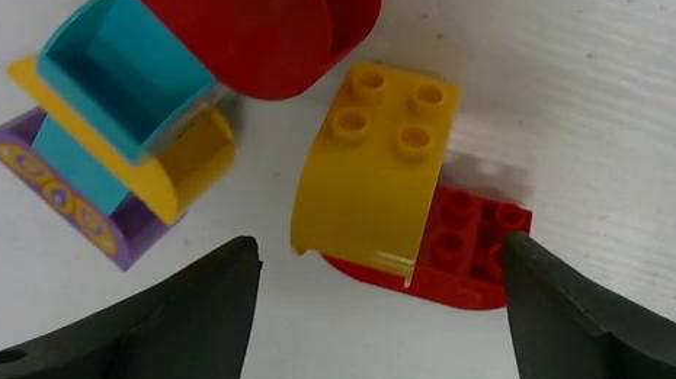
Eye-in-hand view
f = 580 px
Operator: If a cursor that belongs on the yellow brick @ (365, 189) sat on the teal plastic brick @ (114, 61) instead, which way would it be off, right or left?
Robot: left
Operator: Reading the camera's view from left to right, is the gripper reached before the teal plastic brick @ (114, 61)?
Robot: no
